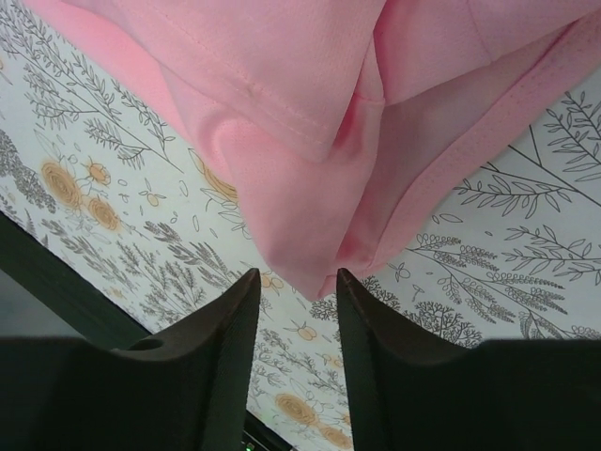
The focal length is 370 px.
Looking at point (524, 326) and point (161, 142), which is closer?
point (524, 326)

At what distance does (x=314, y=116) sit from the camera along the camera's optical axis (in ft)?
0.377

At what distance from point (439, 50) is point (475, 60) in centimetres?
1.0

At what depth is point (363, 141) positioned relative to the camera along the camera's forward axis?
12.2 cm

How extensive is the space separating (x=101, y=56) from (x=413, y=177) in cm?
16.0

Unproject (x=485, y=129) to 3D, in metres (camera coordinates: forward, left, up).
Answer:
(0.121, -0.061, 0.033)

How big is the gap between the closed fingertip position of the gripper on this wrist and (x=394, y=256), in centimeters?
5.1

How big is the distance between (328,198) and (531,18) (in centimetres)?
7.6

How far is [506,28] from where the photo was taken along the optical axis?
0.308ft

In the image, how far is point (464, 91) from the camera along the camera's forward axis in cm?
11.4

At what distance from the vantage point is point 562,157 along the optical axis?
0.413ft

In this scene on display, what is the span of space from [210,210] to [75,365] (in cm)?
18.9

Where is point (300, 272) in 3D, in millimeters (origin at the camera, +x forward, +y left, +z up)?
(152, 0, -18)

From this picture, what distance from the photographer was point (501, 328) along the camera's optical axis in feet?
0.574

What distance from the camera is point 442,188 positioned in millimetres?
142

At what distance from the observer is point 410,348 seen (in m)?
0.072

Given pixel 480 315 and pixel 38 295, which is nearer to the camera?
pixel 480 315

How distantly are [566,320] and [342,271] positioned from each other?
0.104 metres

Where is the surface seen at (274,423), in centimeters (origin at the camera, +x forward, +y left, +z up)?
(34.4, 2.5, -18.1)

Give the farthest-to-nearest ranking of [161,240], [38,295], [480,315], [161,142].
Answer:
[38,295]
[161,240]
[161,142]
[480,315]

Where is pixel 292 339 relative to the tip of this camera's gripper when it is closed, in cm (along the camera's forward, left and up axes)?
(10.7, 0.4, -5.7)

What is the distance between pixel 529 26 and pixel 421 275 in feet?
0.372

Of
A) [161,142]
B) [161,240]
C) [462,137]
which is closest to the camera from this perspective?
[462,137]

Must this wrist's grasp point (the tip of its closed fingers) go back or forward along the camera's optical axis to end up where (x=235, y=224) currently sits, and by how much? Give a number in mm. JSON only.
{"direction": "forward", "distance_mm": 69}

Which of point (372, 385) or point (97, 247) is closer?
point (372, 385)

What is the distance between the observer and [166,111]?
17.8cm

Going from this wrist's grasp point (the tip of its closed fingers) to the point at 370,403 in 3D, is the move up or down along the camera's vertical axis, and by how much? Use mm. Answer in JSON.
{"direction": "down", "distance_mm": 19}
